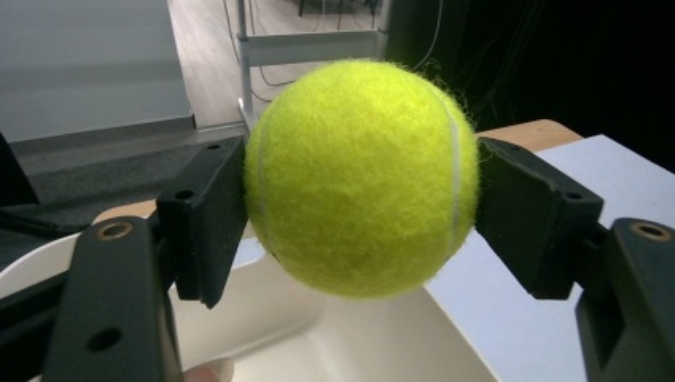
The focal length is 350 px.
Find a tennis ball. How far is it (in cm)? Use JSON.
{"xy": [362, 174], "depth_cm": 8.0}
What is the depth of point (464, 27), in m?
1.655
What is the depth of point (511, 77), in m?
1.481
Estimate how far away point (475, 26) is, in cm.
160.2
